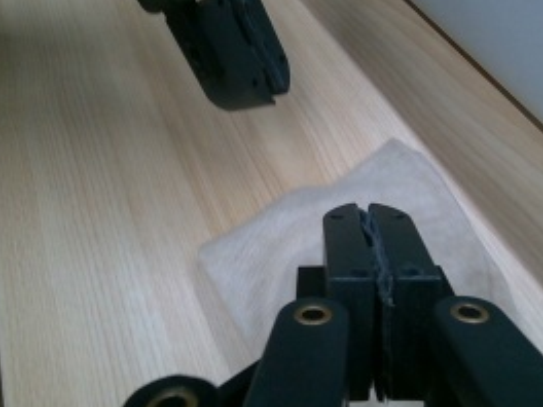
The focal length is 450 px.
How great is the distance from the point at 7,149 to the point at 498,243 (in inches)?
8.50

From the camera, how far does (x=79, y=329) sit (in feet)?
0.541

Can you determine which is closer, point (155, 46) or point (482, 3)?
point (482, 3)

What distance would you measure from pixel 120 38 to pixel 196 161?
102 millimetres

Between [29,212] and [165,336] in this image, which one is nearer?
[165,336]

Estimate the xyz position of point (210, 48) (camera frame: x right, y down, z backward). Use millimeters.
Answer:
(-19, -51, -150)

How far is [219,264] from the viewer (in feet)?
0.545

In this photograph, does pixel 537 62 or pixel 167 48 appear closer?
pixel 537 62

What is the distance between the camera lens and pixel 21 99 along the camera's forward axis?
0.236 m

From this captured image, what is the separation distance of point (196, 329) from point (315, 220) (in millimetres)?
57

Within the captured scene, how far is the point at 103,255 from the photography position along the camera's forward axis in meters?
0.179

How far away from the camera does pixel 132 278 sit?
6.76 inches

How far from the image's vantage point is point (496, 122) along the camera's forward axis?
7.00 inches

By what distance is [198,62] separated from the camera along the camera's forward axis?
0.153 m

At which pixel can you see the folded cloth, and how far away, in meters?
(284, 251), 0.161 meters

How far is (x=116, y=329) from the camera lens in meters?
0.162

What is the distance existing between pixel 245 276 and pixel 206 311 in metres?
0.018

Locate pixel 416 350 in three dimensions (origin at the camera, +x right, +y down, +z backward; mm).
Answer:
(22, 23, -66)
